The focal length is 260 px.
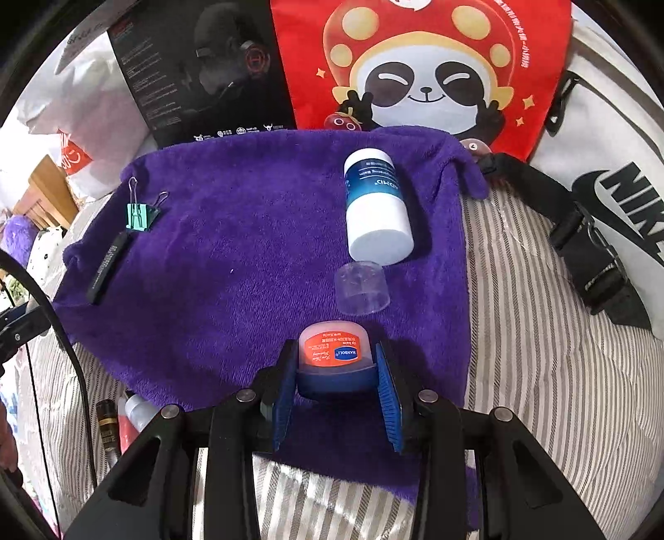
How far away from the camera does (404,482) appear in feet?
0.299

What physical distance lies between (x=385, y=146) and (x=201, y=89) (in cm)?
20.2

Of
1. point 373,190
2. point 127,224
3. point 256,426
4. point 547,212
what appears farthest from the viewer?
point 127,224

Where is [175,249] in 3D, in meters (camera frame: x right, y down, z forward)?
(-0.131, -0.027, 0.176)

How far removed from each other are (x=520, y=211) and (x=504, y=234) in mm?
39

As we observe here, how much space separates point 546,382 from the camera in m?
0.109

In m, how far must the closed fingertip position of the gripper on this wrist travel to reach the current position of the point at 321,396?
0.030

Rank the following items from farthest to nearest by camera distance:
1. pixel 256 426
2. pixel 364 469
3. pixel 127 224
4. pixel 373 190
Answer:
pixel 127 224
pixel 373 190
pixel 364 469
pixel 256 426

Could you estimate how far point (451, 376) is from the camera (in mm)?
90

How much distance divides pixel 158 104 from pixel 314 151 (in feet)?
0.726

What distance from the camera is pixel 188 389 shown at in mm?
124

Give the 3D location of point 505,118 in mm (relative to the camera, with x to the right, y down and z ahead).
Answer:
(140, -137, 145)

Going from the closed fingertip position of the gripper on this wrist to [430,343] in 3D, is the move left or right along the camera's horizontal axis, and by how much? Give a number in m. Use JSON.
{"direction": "right", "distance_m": 0.042}

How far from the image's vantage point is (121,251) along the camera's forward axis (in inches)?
7.00

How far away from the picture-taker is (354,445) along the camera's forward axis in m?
0.105

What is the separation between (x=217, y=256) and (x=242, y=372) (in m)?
0.085

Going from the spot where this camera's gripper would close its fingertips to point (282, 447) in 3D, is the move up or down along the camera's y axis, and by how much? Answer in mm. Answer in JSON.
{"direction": "down", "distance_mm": 45}

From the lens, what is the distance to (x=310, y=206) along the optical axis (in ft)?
0.584

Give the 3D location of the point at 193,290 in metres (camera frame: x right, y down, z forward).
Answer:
(-0.099, 0.006, 0.155)

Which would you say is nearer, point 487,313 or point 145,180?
point 487,313

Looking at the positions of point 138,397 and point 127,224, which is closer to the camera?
point 138,397

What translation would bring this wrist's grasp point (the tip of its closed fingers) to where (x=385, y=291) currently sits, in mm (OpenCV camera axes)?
(22, -32, -7)

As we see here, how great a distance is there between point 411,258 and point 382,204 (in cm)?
4.0

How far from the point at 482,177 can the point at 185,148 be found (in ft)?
0.900

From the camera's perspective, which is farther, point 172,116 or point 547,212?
point 172,116

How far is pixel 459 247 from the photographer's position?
0.387 feet

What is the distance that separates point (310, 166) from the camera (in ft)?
0.624
